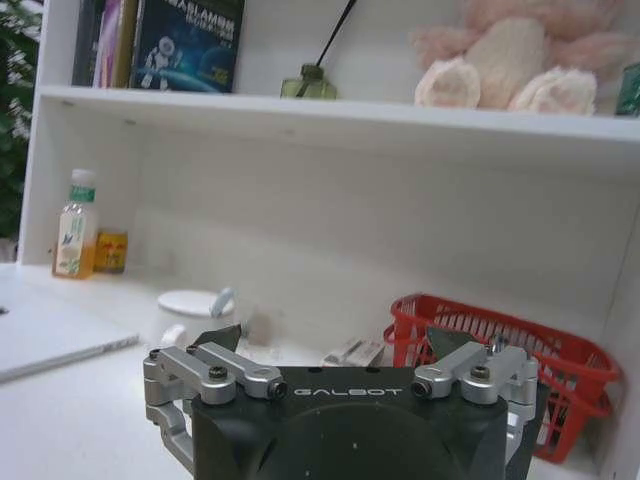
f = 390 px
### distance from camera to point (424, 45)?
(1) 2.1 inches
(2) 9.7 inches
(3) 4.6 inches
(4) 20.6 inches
4

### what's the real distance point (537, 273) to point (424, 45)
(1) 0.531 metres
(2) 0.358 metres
2

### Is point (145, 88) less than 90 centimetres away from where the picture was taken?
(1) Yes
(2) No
1

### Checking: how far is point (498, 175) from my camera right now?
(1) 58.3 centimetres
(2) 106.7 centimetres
1

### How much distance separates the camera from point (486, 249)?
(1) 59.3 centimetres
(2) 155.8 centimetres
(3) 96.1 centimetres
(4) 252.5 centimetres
1

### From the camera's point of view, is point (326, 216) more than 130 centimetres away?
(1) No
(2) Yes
1

